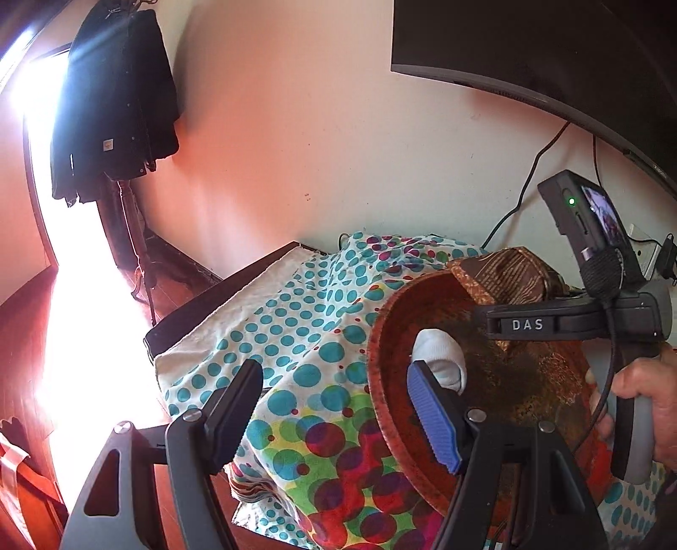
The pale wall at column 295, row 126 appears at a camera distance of 551 millimeters.
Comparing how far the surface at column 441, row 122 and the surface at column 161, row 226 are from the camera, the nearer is the surface at column 441, row 122.
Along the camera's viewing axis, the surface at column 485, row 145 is 351 millimeters out.
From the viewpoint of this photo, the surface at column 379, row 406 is 161 millimeters away.
